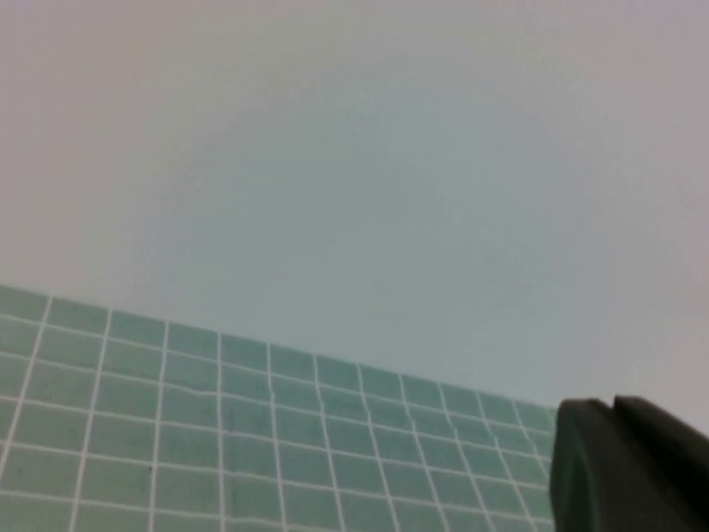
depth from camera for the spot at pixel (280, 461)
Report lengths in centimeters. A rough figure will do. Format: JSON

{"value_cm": 56}

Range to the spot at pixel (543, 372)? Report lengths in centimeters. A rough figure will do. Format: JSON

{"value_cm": 77}

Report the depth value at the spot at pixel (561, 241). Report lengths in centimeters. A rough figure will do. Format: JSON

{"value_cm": 68}

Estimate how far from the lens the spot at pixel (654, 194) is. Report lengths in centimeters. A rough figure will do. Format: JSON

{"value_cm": 67}

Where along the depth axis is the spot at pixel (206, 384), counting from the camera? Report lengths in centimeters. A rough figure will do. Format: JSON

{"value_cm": 60}

